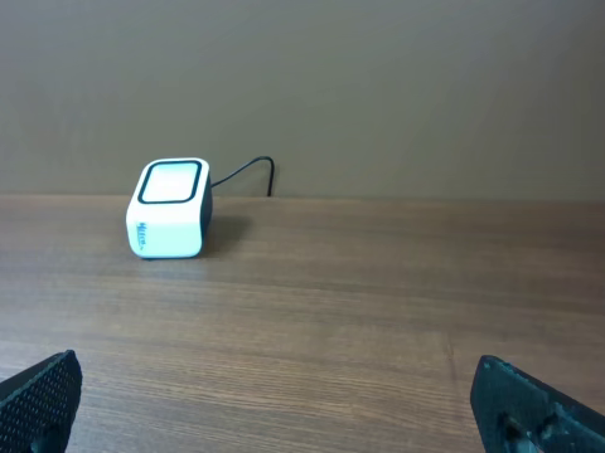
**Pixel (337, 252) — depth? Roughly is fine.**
About 19 inches

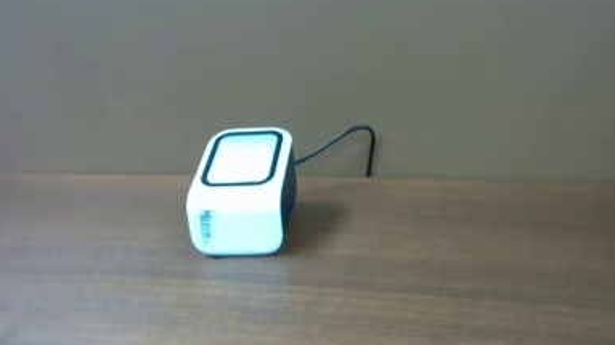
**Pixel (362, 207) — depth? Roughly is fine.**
About 22 inches

